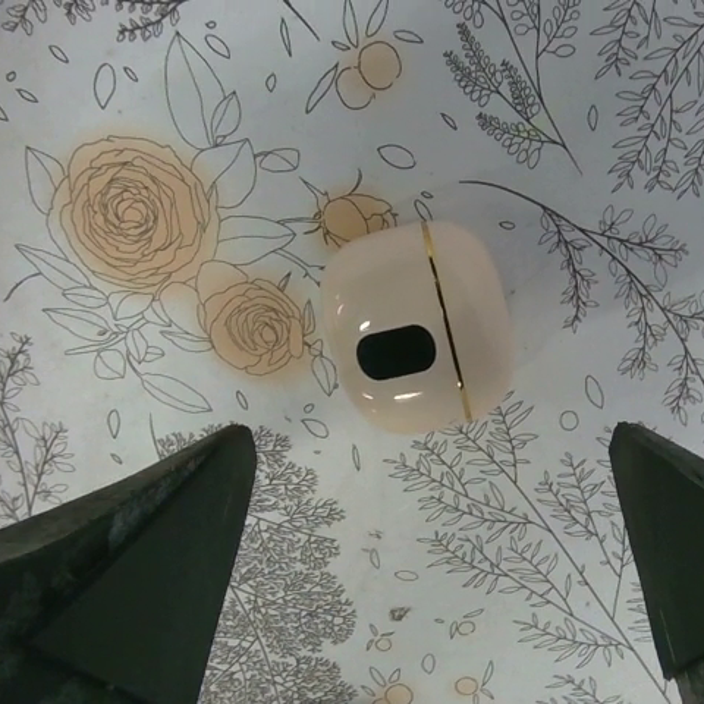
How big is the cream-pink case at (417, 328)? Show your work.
Actual span ~ 5.1 cm
Endpoints: (393, 230), (442, 426)
Span in the image = sqrt((442 - 393)**2 + (426 - 230)**2) = 202 px
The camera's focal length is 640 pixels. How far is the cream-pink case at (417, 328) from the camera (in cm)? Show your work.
Depth = focal length * actual span / span in the image = 640 * 5.1 / 202 = 16.2 cm
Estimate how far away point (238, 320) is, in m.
0.17
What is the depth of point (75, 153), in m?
0.15
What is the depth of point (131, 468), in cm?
18.5
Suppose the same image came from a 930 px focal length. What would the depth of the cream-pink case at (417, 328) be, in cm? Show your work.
Depth = focal length * actual span / span in the image = 930 * 5.1 / 202 = 23.5 cm
